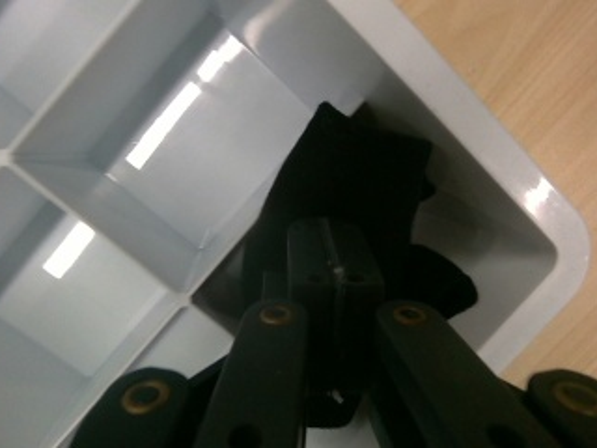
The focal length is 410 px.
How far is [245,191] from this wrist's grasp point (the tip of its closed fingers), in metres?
0.058

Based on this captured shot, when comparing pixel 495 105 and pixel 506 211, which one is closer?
pixel 506 211

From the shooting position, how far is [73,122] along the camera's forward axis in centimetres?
11.5

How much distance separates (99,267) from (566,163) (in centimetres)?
20.4

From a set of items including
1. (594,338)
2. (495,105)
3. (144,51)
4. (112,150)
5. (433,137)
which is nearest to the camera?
(433,137)

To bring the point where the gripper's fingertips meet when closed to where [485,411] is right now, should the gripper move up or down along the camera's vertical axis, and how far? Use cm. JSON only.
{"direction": "down", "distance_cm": 1.7}

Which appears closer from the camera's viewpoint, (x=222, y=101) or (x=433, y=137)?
(x=433, y=137)

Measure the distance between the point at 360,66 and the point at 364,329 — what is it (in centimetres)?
5.9

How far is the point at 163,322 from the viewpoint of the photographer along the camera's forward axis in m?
0.113

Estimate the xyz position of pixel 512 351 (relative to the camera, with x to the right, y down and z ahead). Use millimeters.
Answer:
(51, 31, 99)

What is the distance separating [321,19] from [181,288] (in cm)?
7.9

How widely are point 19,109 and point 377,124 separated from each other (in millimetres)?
121

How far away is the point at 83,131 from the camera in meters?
0.127

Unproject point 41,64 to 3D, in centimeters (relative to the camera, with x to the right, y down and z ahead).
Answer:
(-9.3, -5.8, 14.1)

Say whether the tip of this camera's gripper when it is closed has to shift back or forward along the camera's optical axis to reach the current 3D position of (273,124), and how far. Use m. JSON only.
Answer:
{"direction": "forward", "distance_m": 0.045}

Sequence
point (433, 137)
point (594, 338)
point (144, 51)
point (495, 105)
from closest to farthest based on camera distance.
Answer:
point (433, 137)
point (144, 51)
point (495, 105)
point (594, 338)

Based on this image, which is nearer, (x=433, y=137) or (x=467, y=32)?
(x=433, y=137)

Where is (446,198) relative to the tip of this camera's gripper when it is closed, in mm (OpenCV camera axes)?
(40, -14, 14)

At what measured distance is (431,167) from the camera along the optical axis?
100 millimetres

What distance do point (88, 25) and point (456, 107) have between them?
0.130 meters

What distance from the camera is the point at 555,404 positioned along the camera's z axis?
54 mm

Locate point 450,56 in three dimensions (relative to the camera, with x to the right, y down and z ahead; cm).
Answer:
(6.2, -6.8, 16.7)

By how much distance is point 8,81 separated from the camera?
0.140 m

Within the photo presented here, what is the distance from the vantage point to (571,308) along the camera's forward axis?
7.73 inches

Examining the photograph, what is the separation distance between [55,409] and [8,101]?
10.9 cm

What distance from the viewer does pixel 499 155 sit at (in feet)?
0.297

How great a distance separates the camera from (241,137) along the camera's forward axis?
15.6 centimetres
